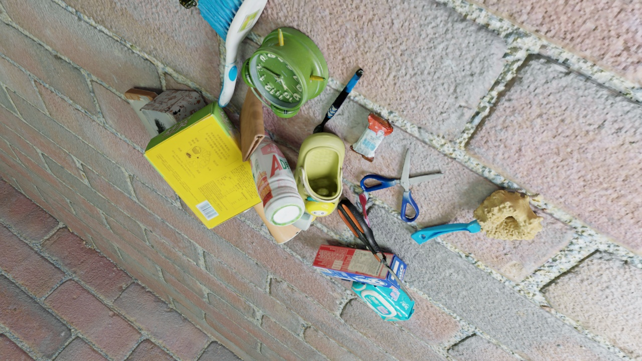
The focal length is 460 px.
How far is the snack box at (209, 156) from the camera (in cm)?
89.7
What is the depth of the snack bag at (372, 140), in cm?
70.5
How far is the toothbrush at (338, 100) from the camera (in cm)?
71.1
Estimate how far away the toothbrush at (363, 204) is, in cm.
88.1
